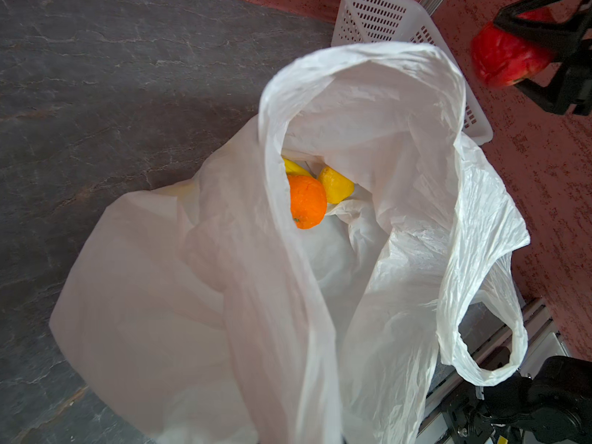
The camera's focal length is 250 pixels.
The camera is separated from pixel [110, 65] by 33.3 cm.
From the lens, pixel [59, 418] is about 21.4 cm away.
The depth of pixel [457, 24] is 61.5 cm.
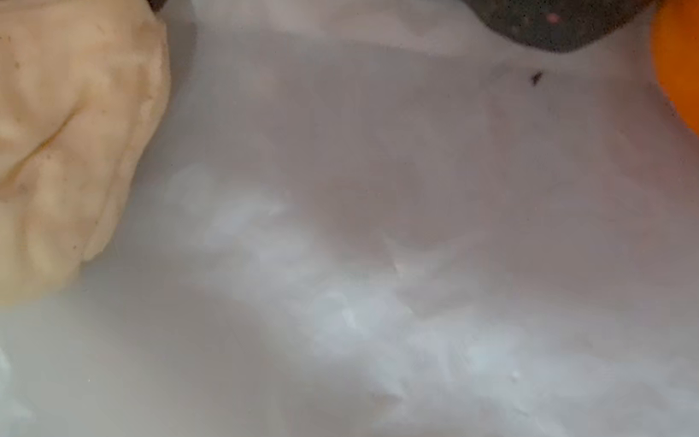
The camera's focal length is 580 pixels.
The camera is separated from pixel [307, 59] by 15.5 cm.
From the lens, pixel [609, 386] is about 16.1 cm away.
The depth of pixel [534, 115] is 15.1 cm.
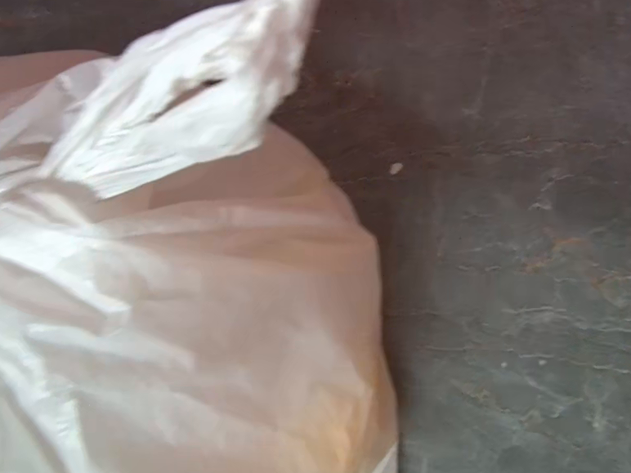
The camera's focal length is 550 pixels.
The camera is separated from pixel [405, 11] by 32.5 cm.
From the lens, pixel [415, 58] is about 31.8 cm away.
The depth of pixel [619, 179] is 28.3 cm.
